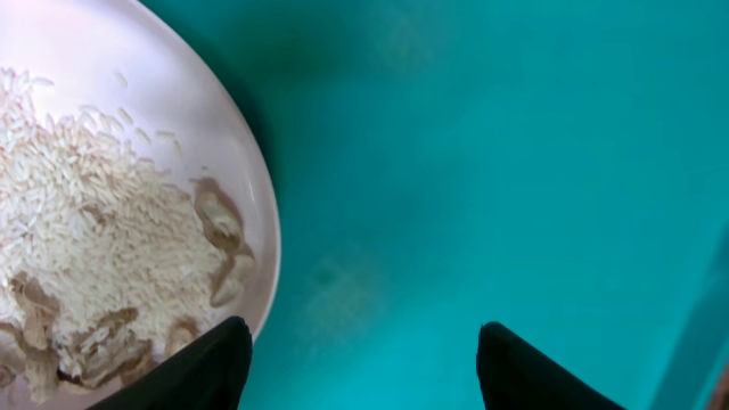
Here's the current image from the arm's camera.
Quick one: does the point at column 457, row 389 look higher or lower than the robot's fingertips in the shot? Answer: Lower.
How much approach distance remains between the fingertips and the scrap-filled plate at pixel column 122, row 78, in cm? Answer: ~6.4 cm.
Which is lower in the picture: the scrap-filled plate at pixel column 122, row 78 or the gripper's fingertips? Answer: The gripper's fingertips.
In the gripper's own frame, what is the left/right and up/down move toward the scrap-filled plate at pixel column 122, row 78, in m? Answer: Left by 0.084 m, then up by 0.056 m.
